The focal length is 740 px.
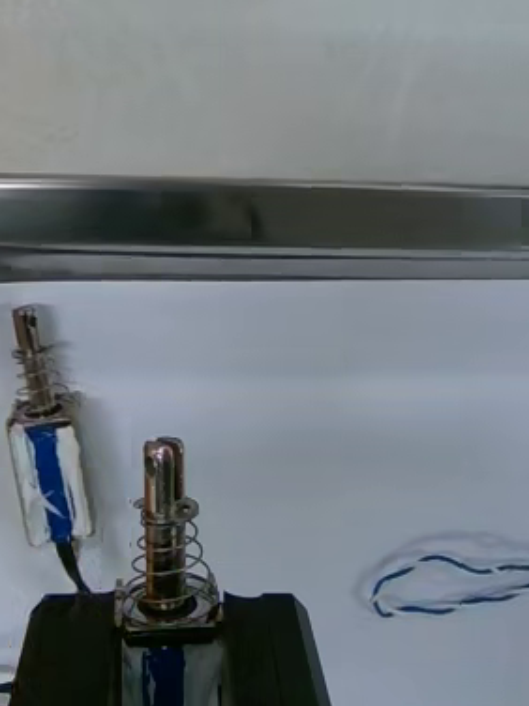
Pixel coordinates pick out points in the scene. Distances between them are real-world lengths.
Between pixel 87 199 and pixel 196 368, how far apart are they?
0.058m

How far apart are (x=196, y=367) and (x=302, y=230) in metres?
0.051

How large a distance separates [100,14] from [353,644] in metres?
0.170

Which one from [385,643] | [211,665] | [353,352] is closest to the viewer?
[211,665]

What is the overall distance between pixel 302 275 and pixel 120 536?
0.078 metres

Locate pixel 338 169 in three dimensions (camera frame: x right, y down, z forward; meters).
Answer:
(0.016, -0.041, 0.165)

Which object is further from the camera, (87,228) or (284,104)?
(284,104)

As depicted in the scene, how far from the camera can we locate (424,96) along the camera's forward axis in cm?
16.3

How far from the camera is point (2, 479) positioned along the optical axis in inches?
6.77

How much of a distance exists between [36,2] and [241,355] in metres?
0.090

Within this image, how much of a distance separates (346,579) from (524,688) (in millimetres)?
66

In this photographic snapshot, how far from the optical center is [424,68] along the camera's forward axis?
161 mm

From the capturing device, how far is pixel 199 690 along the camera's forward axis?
0.100m

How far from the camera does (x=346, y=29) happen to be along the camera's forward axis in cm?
15.4

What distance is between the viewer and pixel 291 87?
15.6 centimetres

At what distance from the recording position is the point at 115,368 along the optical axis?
16.9 cm

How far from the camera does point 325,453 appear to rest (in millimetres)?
188

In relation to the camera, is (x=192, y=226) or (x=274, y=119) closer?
(x=192, y=226)

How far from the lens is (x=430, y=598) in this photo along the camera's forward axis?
0.209 meters

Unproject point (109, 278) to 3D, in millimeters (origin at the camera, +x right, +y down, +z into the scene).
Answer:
(-35, -17, 161)

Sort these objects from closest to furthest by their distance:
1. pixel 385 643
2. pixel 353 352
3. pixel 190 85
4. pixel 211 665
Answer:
pixel 211 665 → pixel 190 85 → pixel 353 352 → pixel 385 643

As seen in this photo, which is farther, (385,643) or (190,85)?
(385,643)

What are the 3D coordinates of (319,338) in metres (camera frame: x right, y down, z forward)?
(0.013, -0.004, 0.177)
